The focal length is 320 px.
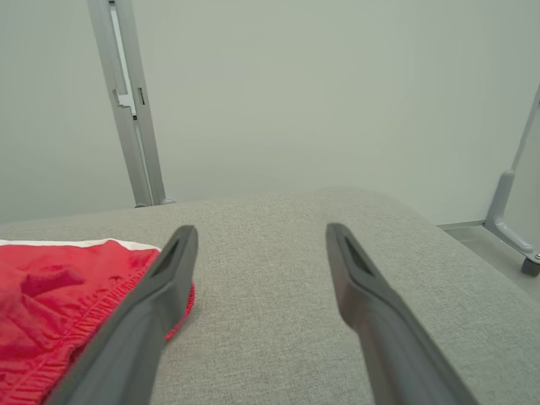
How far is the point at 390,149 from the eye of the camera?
0.85 meters

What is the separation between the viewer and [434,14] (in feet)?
2.37

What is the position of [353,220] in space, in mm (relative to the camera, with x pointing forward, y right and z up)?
(431, 110, -23)

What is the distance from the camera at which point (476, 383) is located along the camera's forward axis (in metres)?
0.22

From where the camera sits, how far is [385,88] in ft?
2.54

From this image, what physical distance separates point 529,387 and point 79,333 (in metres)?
0.30

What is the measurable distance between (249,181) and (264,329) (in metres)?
0.57

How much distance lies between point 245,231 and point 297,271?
3.81 inches

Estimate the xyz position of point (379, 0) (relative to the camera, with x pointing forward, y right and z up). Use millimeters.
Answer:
(690, 231, 425)

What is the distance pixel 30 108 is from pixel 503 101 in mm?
1113

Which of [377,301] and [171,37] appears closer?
[377,301]

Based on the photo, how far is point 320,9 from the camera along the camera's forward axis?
26.50 inches

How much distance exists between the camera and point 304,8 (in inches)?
26.21

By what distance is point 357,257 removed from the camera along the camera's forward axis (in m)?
0.09

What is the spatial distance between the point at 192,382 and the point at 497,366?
8.72 inches

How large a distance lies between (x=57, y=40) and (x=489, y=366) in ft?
2.60

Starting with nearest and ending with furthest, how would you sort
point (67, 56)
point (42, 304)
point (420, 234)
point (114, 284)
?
point (42, 304) < point (114, 284) < point (420, 234) < point (67, 56)

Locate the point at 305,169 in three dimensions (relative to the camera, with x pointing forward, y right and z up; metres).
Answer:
(0.825, 0.089, 0.084)

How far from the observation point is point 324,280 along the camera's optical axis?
31.6 centimetres

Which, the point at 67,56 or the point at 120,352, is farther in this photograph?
the point at 67,56

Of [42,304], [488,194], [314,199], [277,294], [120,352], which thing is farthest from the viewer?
[488,194]

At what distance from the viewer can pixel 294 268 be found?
330 millimetres

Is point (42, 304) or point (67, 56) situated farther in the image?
point (67, 56)
